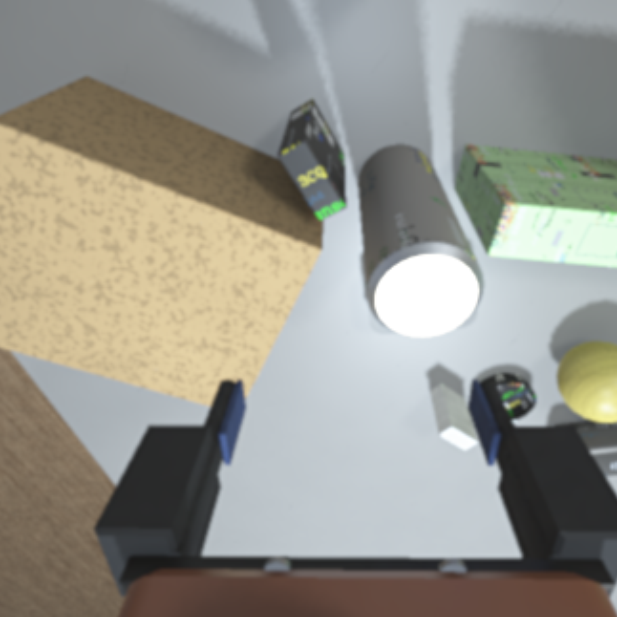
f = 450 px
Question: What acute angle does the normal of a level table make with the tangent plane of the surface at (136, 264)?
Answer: 90°.

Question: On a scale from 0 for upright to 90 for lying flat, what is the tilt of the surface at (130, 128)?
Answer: 0°.

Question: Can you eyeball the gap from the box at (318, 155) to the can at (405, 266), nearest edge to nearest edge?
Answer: 1.3 cm.

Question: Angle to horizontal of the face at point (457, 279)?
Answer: 0°.

